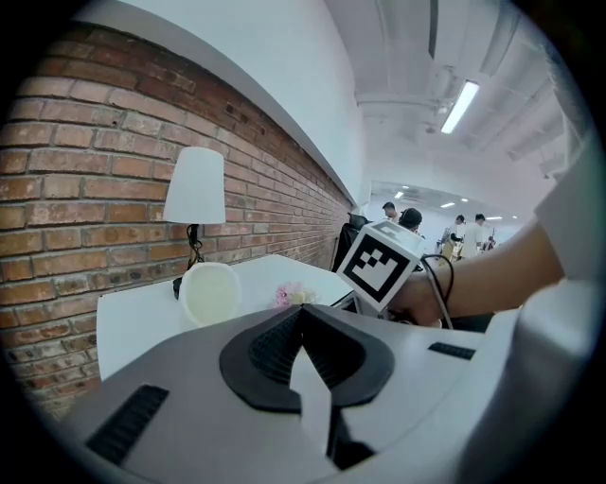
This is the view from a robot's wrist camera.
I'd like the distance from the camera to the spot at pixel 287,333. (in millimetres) Approx. 85 millimetres.
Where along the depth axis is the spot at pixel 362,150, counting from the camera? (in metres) Approx. 2.395 metres.
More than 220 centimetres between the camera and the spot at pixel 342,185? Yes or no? No.
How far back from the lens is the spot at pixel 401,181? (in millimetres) Approx. 2819 millimetres.
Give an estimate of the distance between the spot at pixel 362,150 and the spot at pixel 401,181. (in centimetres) Approx. 127.9 centimetres.
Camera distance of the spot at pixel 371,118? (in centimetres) Approx. 218.6 centimetres.
